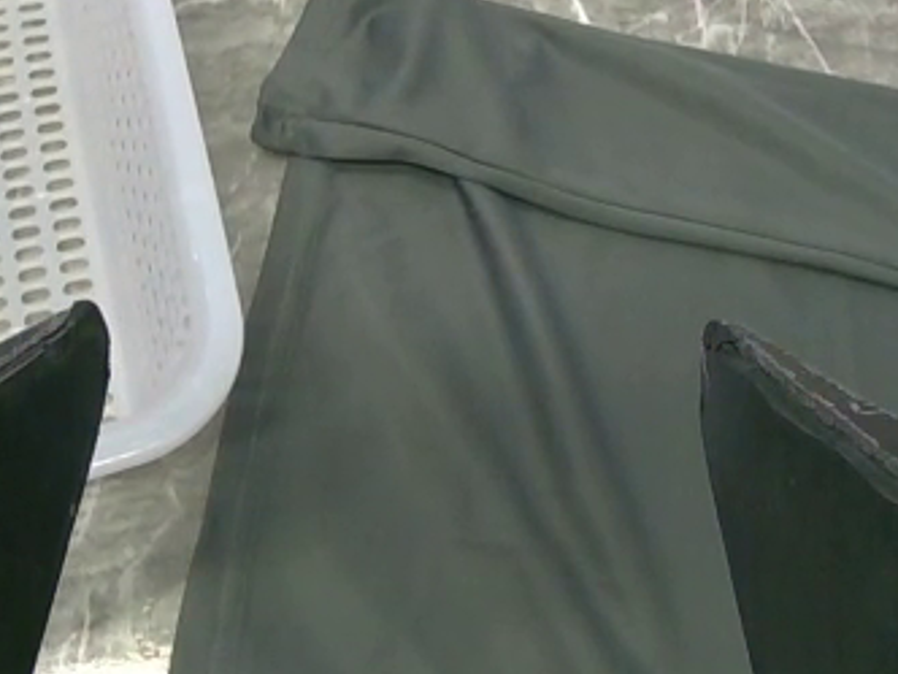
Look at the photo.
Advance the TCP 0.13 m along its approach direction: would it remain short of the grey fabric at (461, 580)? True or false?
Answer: False
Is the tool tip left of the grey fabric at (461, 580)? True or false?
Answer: True
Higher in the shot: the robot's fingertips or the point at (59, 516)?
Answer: The robot's fingertips
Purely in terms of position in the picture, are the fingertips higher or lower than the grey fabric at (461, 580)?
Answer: Higher
